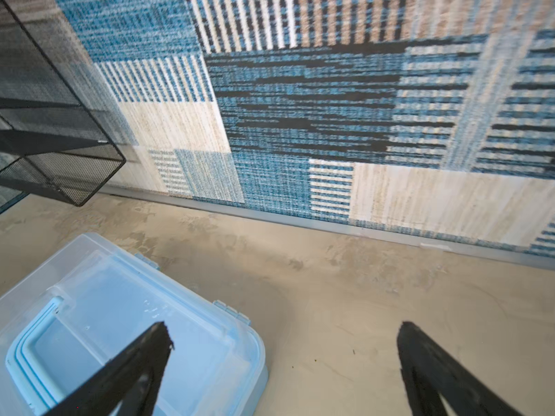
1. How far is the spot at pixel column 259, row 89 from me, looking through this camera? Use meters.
around 0.325 m
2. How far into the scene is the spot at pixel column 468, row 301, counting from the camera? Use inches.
around 11.4 in
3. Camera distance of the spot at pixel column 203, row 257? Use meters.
around 0.401 m
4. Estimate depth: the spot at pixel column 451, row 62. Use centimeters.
around 23.3 cm
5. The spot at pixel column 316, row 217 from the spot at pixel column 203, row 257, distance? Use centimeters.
around 21.3 cm
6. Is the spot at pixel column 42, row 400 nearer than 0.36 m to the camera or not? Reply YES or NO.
YES
